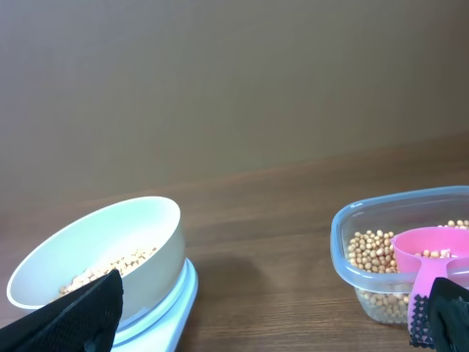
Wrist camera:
side offset from the fingertips to the scale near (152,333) = Left by 0.119 meters.
the scale offset from the fingertips along pointing direction = 0.138 meters.
hand lateral shift for the scoop = Right by 0.166 meters.
the bowl near (133,225) left-right relation to gripper = Left.
